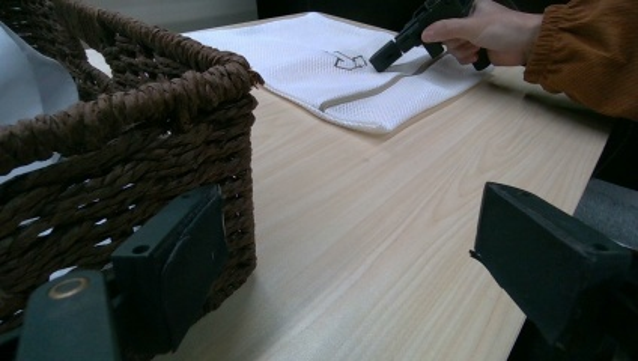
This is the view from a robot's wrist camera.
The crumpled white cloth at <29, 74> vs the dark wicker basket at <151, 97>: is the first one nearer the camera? no
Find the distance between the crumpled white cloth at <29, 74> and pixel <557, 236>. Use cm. 24.9 cm
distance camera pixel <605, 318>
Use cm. 6.2 cm
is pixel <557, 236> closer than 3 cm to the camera no
